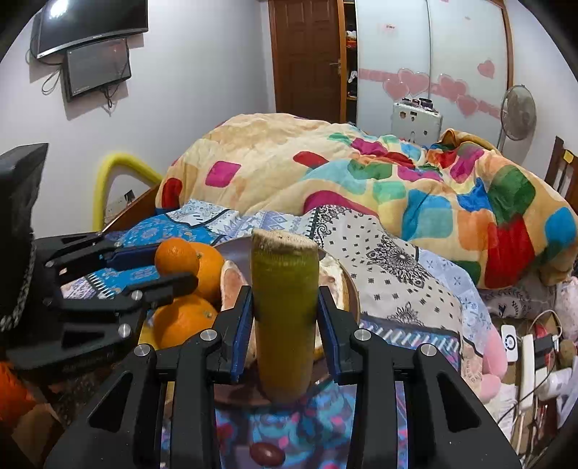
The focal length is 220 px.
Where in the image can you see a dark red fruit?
[266, 453]

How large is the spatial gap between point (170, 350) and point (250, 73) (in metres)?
2.61

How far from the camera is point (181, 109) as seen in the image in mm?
1312

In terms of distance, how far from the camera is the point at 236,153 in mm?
602

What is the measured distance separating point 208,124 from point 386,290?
6.246ft

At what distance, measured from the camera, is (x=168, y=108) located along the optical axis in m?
1.20

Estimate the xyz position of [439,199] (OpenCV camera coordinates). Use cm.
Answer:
(35.8, -9.2, 41.3)

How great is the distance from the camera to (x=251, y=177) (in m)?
0.52

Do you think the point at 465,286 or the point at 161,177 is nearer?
the point at 465,286

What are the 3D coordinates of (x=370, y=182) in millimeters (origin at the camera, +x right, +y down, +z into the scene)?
(206, -133, 483)

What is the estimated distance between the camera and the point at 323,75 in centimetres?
194.2

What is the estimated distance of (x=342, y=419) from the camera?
12.6cm

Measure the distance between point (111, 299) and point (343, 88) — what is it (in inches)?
79.17

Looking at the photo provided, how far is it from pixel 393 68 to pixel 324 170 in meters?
1.66

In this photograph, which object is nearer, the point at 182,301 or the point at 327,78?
the point at 182,301

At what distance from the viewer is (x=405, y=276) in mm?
235

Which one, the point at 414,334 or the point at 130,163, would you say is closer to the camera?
the point at 414,334

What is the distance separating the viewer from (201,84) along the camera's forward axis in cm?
138.6
